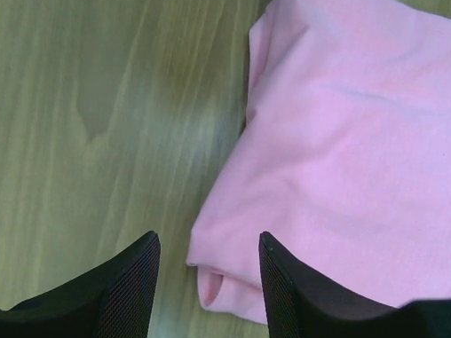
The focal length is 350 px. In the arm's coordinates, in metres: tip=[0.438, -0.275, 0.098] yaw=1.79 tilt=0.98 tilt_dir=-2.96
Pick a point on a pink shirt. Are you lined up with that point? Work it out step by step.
Pink shirt: at (361, 157)
Spot straight below the gripper: (207, 233)
Error right in the image ≈ 0.094 m
Error up in the image ≈ 0.045 m
Image right, in the arm's axes = (cos(yaw), sin(yaw)) = (cos(1.79), sin(1.79)) = (-0.217, 0.976)
Image up, in the arm's axes = (-sin(yaw), cos(yaw)) = (-0.976, -0.217)
Move = error right × image right + error up × image up = 0.094 × (-0.217, 0.976) + 0.045 × (-0.976, -0.217) = (-0.064, 0.082) m
Goal = tip + move = (0.438, -0.275) + (-0.064, 0.082) = (0.374, -0.193) m
Length of the move = √((-0.064)² + 0.082²) = 0.104 m
Lined up (within 0.02 m)? 0.104 ≥ 0.02, so no
